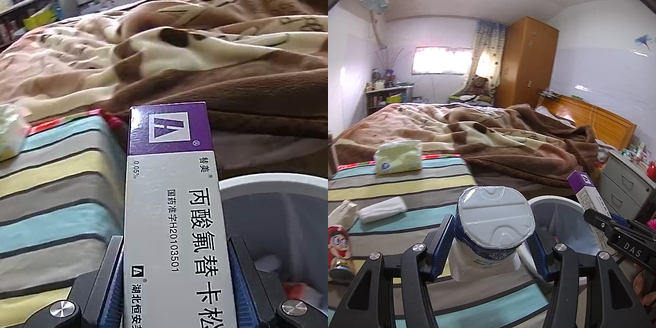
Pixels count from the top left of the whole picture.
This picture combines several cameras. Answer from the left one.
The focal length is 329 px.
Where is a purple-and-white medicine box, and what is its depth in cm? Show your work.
Pixel: (178, 255)
Edges: (124, 276), (230, 269)
Size in the image = sqrt((230 - 124)**2 + (276 - 269)**2) = 106 px
Real size ~ 3.3 cm
Distance from the camera = focal length * real size / size in the image = 329 * 3.3 / 106 = 10.2 cm
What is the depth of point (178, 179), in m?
0.122
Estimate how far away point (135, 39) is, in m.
0.761
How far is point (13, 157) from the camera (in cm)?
45.4
